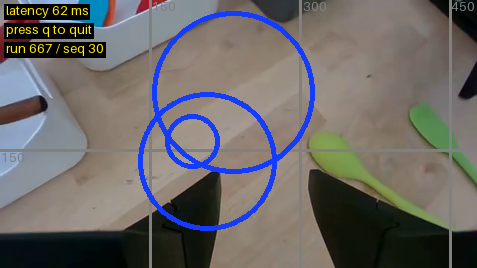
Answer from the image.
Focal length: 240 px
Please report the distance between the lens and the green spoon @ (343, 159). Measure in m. 0.261
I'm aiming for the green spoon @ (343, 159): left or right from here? right
